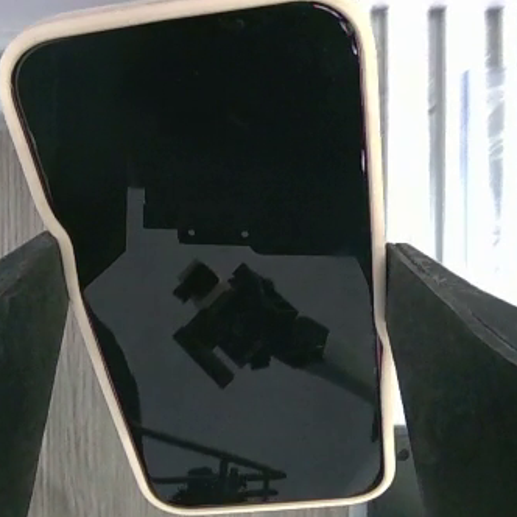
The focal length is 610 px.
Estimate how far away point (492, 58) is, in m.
0.316
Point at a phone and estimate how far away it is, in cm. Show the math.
Pixel: (195, 131)
Edge pixels: (66, 273), (382, 234)
Size in pixels = √((382 - 66)² + (273 - 234)²) = 318 px
Physical size ≈ 7.2 cm
Distance = focal length · physical size / size in pixels = 610 · 7.2 / 318 = 13.8 cm
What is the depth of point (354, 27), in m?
0.117
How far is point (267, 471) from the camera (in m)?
0.170
